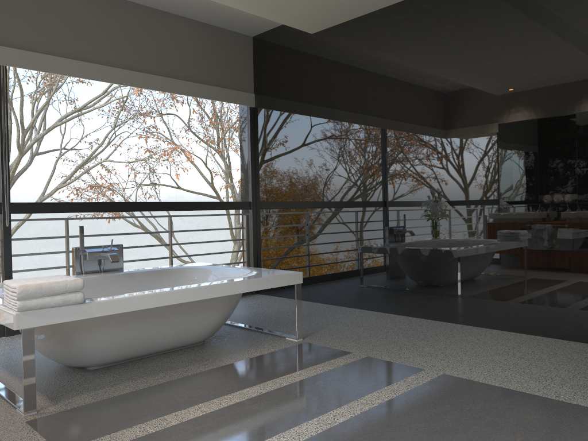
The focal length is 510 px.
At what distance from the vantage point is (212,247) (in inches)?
291

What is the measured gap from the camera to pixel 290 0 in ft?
14.5

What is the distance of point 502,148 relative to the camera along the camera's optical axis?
3880mm

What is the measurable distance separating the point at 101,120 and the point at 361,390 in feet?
16.5

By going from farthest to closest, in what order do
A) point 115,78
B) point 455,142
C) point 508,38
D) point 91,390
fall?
point 115,78, point 455,142, point 508,38, point 91,390

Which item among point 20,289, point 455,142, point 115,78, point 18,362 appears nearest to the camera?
point 20,289

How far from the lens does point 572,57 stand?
352 centimetres

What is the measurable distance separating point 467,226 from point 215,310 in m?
2.10

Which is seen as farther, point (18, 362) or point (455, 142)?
point (455, 142)

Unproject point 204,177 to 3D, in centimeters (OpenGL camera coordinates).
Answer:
(-327, 140, -1866)

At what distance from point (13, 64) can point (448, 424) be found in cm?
411

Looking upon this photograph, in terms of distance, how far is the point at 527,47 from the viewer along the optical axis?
3726 mm

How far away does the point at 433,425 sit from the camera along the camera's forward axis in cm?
223

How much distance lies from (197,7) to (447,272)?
11.4 feet

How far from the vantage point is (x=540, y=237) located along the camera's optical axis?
12.1 ft

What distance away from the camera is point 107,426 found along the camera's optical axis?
230 centimetres

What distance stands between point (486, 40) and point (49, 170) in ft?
15.6

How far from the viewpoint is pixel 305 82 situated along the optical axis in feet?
17.5

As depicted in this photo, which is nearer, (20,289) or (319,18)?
(20,289)

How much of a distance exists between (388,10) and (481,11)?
2.97 ft

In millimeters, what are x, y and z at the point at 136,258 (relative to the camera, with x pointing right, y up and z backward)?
(-1969, -535, -6385)

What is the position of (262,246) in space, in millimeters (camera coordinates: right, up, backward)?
(-361, -360, -5880)

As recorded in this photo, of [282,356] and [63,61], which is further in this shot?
[63,61]
